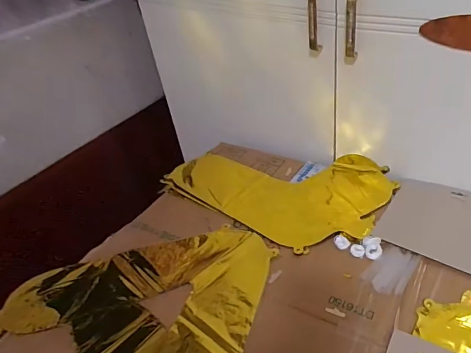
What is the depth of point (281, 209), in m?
0.735
